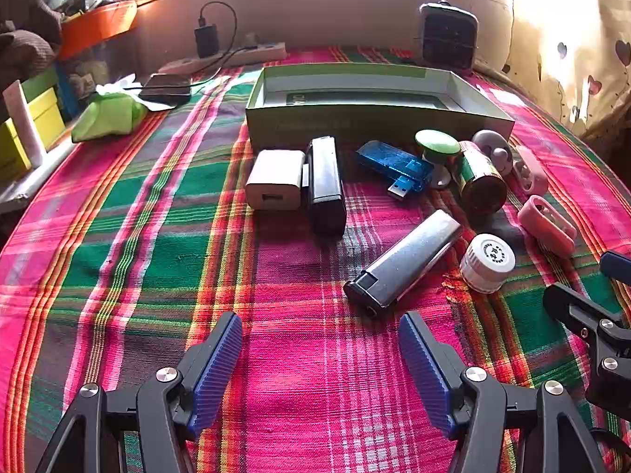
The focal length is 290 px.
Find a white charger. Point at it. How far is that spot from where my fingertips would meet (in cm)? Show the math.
Where the fingertips would meet: pixel (319, 317), depth ~ 13.1 cm
White charger: pixel (274, 180), depth ~ 16.1 cm
Forward = object depth - fingertip depth = 16.1 - 13.1 = 3.0 cm
Right of the fingertips ~ -2.6 cm
Down from the fingertips ~ -7.0 cm
Straight-line distance = sqrt(forward**2 + right**2 + down**2) = sqrt(3.0**2 + (-2.6)**2 + (-7.0)**2) = 8.0 cm
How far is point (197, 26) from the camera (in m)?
0.481
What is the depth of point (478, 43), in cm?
50.8
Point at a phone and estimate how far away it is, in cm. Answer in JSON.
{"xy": [165, 87], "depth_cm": 31.1}
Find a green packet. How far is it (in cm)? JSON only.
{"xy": [108, 115], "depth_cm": 24.7}
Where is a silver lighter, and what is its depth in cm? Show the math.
Position in the image: (407, 260)
Edges: (392, 246), (419, 280)
Apparent size = sqrt((419 - 392)**2 + (280 - 246)**2) = 43 px
True size ~ 2.1 cm
Depth = focal length * true size / apparent size = 290 * 2.1 / 43 = 14.2 cm
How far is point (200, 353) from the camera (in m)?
0.084
